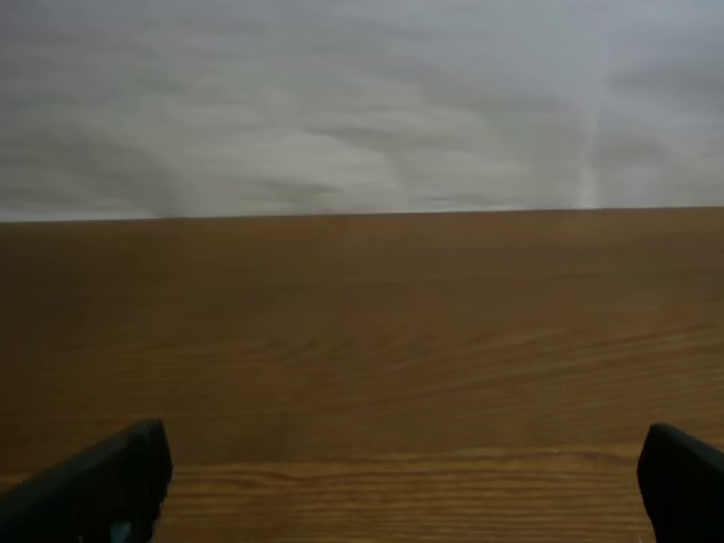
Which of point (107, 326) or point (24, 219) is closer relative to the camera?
point (107, 326)

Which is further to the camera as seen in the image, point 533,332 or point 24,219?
point 24,219

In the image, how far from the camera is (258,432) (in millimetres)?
334

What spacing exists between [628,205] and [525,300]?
0.968 feet

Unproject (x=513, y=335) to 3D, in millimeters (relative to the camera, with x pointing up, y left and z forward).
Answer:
(-55, -130, 409)

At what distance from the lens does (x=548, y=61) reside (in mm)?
549

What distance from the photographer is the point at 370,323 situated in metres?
0.436

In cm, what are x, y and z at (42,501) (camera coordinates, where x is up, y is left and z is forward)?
(-3.2, 4.5, 7.1)

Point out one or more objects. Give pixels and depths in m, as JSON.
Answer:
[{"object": "pale wall", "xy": [409, 91], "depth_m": 0.573}]

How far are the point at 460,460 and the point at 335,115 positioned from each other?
0.430m

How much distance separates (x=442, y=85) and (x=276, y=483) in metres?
0.463

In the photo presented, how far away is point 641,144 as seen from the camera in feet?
1.941

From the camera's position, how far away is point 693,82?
1.809 ft

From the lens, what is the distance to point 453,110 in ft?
1.909

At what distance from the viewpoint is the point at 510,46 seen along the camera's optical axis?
543 millimetres

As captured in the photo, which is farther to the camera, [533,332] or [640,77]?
[640,77]

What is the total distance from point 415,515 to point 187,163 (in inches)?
19.95

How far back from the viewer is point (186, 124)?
1.963 feet
